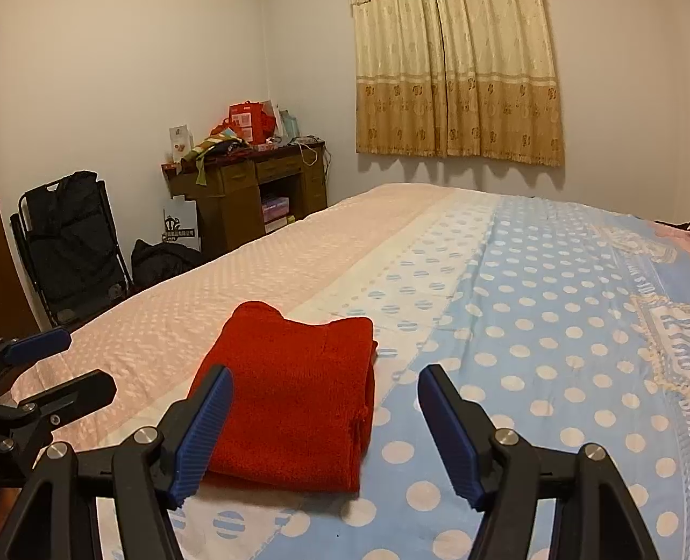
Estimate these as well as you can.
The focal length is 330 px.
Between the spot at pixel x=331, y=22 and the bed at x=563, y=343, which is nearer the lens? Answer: Pretty sure it's the bed at x=563, y=343.
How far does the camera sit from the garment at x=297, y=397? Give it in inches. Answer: Looks like 11.2 in.
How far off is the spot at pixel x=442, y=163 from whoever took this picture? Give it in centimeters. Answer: The spot at pixel x=442, y=163 sits about 223.8 cm away.
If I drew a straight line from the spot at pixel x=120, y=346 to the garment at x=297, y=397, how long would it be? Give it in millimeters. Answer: Around 353 mm.
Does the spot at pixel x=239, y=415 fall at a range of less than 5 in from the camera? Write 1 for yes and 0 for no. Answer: 0
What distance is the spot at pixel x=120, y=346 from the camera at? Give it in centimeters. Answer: Maybe 43.6 cm.
